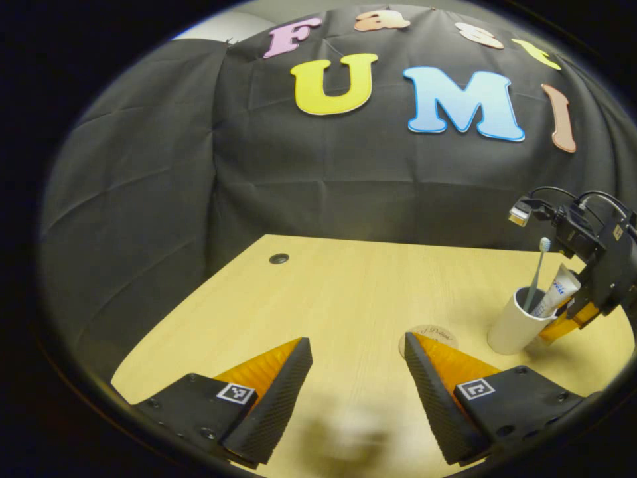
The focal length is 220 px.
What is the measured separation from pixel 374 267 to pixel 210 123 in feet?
3.532

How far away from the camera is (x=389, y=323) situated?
328 mm

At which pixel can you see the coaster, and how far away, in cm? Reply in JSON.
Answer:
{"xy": [428, 330], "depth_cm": 29.3}

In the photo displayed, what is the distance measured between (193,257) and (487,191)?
125.1cm

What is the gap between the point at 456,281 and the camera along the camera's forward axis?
1.315 feet

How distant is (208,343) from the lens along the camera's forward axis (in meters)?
0.314

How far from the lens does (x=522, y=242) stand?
0.465 m

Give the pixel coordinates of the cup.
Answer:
[513,326]

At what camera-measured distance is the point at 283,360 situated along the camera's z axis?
0.109 m

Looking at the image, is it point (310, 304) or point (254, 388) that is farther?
point (310, 304)

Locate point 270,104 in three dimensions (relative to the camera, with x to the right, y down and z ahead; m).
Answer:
(-0.234, -0.634, 0.701)

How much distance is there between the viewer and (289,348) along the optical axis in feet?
0.411

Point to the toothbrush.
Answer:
(537, 272)

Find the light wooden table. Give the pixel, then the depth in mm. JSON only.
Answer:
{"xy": [328, 285], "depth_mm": 453}

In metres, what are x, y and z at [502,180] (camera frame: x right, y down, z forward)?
(0.566, -0.217, 0.448)

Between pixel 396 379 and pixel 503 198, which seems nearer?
pixel 396 379

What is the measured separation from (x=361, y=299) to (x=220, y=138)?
101.0 centimetres

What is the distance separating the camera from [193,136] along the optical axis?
2.496 ft

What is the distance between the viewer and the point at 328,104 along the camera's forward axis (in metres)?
0.630

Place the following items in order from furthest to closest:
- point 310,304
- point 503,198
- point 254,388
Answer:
point 503,198, point 310,304, point 254,388

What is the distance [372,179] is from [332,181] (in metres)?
0.142
